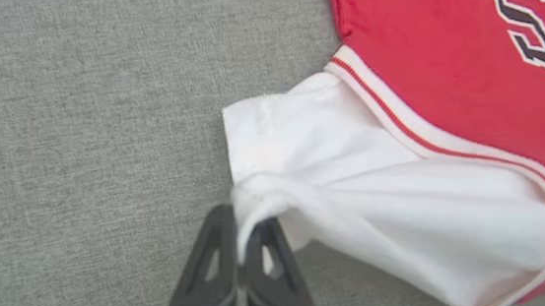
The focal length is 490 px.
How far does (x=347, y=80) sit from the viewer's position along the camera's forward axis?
0.651ft

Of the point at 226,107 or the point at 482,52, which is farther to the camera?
the point at 482,52

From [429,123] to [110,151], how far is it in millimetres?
128

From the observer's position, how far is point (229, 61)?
19.7cm

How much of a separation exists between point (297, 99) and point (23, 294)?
0.396 feet

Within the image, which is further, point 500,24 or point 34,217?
point 500,24

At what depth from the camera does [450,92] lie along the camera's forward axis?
0.717 feet

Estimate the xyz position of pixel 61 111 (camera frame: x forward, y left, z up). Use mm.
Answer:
(170, 77, 15)

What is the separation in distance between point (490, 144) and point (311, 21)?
91mm

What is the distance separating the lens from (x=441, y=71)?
0.222 meters

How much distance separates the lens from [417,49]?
222mm

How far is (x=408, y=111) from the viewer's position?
8.05 inches

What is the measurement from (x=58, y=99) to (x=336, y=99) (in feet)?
0.349

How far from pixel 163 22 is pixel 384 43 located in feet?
0.312

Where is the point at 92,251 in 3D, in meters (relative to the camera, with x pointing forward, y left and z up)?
(0.160, 0.063, -0.034)

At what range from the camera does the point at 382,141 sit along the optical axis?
192mm

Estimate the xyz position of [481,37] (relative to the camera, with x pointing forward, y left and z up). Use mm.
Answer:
(235, -96, 53)

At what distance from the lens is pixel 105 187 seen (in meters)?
0.167

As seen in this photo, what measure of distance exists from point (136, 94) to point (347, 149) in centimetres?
8.2

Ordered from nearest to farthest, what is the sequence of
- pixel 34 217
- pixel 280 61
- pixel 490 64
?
pixel 34 217 < pixel 280 61 < pixel 490 64

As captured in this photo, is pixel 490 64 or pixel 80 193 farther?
pixel 490 64

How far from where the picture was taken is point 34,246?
155mm

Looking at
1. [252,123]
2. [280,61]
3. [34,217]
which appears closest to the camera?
[34,217]
